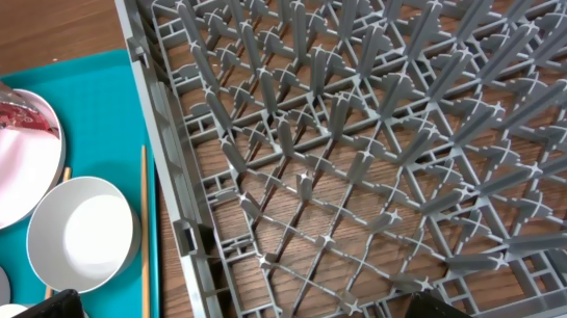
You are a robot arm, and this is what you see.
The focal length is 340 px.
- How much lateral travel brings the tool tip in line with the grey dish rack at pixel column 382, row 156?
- 14.2 cm to the right
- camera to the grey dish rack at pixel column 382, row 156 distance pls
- around 34.5 cm
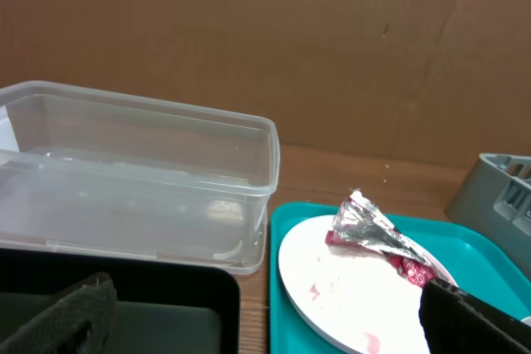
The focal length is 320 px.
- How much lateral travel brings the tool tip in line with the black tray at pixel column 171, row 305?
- 8.3 cm to the left
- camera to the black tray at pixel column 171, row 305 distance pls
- around 27.2 cm
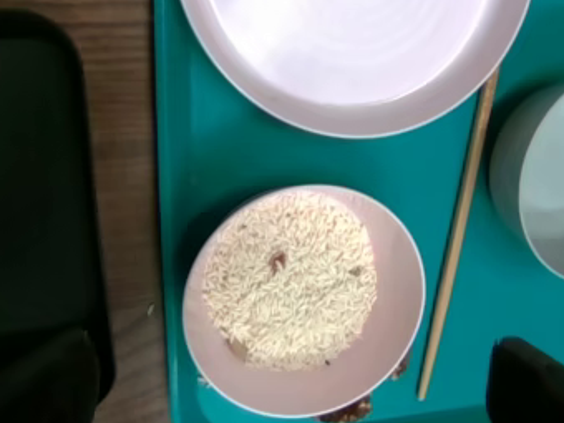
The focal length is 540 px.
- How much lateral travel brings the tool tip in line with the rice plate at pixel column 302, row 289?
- 0.4 cm to the right
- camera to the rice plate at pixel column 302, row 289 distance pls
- around 28.9 cm
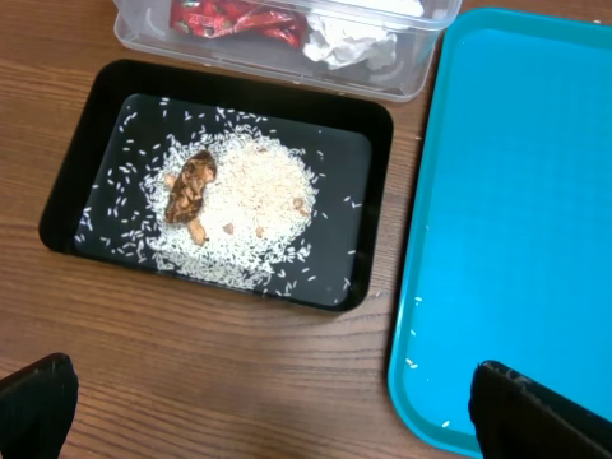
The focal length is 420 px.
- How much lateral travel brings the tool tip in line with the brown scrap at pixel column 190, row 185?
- 7.4 cm to the left
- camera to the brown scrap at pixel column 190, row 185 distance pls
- around 36.3 cm
